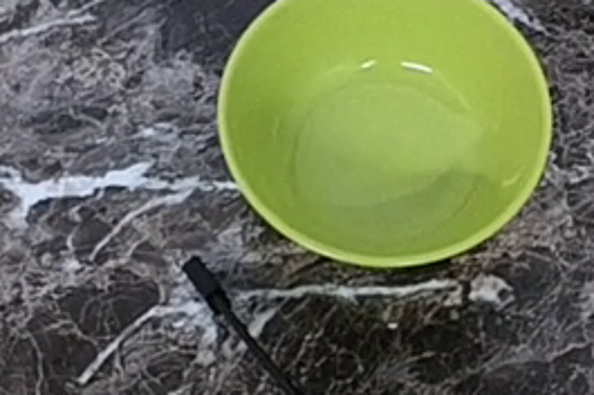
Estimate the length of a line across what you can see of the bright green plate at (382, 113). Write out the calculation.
True size ~ 11.3 cm
Edges: (218, 117), (550, 117)
Size in pixels = 550 - 218 = 332 px
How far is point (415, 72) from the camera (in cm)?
29.5
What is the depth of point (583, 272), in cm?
29.8
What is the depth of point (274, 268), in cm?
28.8
